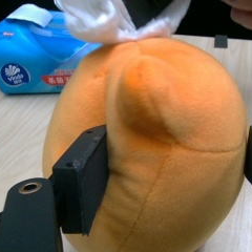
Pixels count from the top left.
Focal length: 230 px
Where along the depth axis is point [13, 196], counting from the camera, in inches? Format: JSON Answer: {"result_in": 2.5}
Could you estimate how far the plush toy located at [156, 130] is from the camera, in inches? Format: JSON Answer: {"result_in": 2.9}
i need the depth for the wipe located at [109, 21]
Measure in inches. Format: JSON Answer: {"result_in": 3.9}
Going by depth from the camera, is point [138, 62] the nearer one relative to point [63, 60]? Format: JSON Answer: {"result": true}
how far apart the plush toy located at [156, 130] and the wipe located at [109, 21]
Measure in inches. Format: JSON Answer: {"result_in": 2.2}
What's the depth of point [134, 64] in this frame, in inches? Format: JSON Answer: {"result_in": 3.0}
Please tell me whether point [196, 203] or point [97, 32] is farther from the camera. Format: JSON Answer: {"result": "point [97, 32]"}
